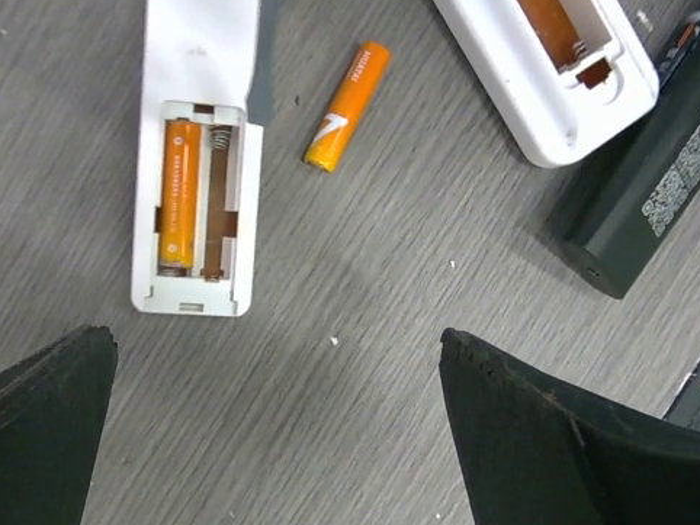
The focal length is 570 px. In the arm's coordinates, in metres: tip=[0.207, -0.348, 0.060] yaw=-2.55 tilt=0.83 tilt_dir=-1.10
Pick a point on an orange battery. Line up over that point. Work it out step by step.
Orange battery: at (352, 99)
Going straight down, the gripper lands at: (262, 321)
Offset right in the picture ≈ 0.026 m
Offset up in the picture ≈ 0.071 m
Picture right, in the arm's axes = (cos(yaw), sin(yaw)) = (cos(-2.55), sin(-2.55)) = (-0.830, -0.558)
Picture up, in the arm's axes = (-sin(yaw), cos(yaw)) = (0.558, -0.830)
Move = offset right × picture right + offset up × picture up = 0.026 × (-0.830, -0.558) + 0.071 × (0.558, -0.830) = (0.018, -0.073) m
Target = tip + move = (0.207, -0.348) + (0.018, -0.073) = (0.225, -0.421) m
Distance to move = √(0.018² + (-0.073)²) = 0.075 m
Lined up before the move (within 0.02 m)? 0.075 ≥ 0.02, so no
